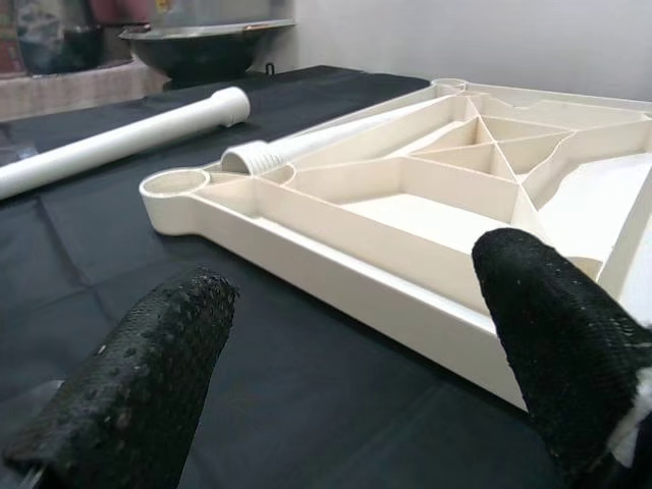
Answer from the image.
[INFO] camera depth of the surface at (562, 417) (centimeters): 6.8
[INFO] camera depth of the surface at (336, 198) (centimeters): 35.5
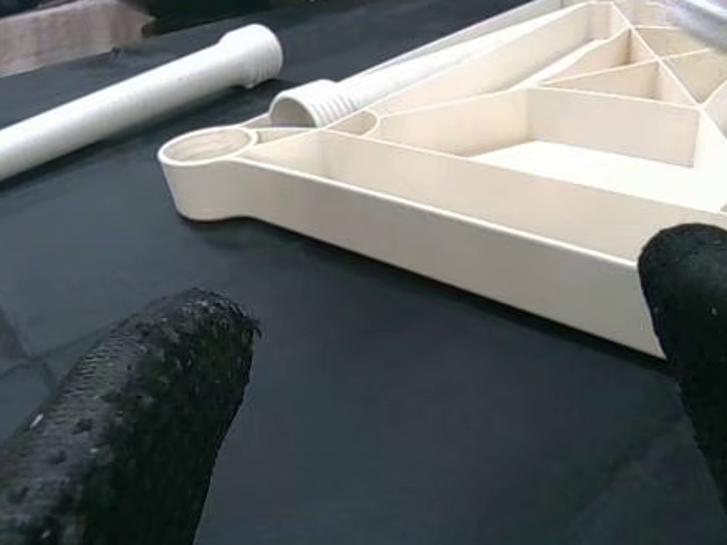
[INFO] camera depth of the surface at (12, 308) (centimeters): 32.2
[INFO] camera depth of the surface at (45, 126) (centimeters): 47.2
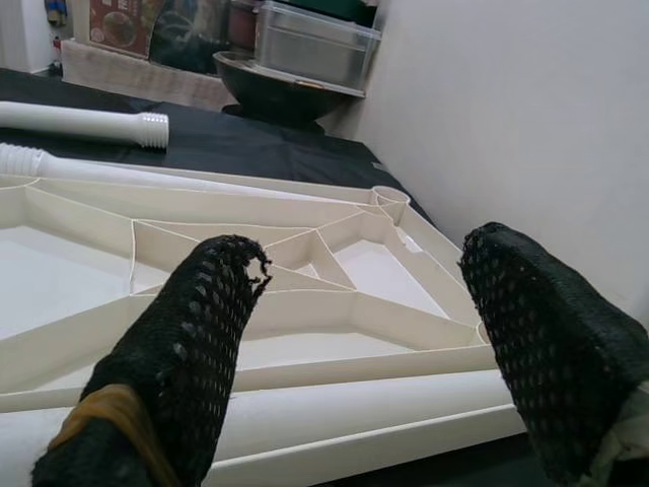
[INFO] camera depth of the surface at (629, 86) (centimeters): 35.8
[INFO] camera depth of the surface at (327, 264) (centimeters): 37.1
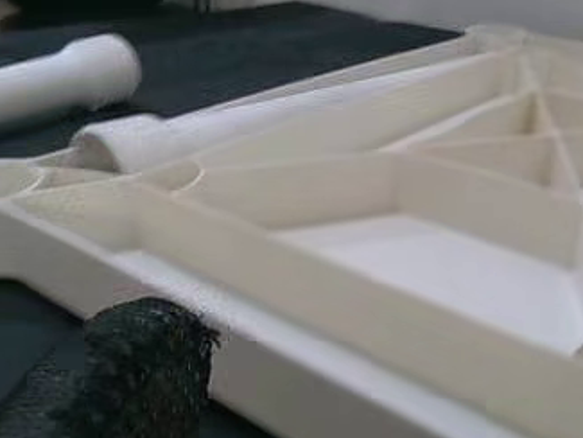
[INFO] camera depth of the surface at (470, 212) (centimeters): 35.2
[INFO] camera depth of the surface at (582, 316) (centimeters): 27.9
